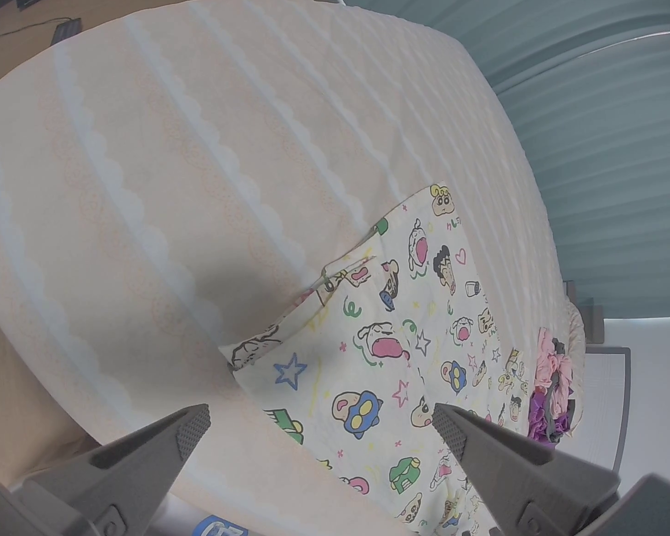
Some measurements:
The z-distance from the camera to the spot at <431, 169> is 32 cm.
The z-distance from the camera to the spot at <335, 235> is 21 cm.
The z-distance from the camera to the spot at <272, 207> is 18 cm.
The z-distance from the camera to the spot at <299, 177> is 20 cm.
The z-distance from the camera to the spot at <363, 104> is 27 cm.
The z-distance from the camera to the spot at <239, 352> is 13 cm.
